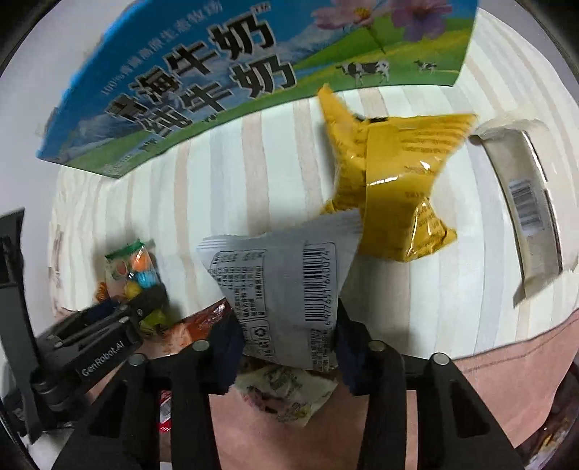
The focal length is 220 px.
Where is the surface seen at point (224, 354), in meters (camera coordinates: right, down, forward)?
(-0.024, 0.040, 0.074)

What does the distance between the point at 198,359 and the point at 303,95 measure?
169 mm

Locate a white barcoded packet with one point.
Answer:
(528,202)

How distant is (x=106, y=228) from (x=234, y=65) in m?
0.24

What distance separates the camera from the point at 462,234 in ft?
0.34

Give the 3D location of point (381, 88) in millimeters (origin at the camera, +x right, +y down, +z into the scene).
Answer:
(66, -111, 117)

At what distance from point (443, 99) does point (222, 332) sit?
197mm

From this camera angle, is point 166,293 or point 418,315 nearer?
point 418,315

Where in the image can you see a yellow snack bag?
[394,180]

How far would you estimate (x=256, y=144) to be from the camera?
14.8 cm

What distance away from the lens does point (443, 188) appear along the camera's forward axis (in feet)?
0.35

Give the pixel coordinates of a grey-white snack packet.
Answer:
(285, 285)

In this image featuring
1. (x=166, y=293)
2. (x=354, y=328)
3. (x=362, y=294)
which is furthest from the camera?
(x=166, y=293)

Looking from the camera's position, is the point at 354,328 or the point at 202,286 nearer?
the point at 354,328

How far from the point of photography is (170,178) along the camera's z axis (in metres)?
0.17

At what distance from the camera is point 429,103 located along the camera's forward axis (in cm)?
10.6

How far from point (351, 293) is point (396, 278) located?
29mm

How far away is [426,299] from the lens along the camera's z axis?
0.11 m

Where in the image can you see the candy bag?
(133, 267)

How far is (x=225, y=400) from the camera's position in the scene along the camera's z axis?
0.16m

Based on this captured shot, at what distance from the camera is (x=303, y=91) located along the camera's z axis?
129 mm
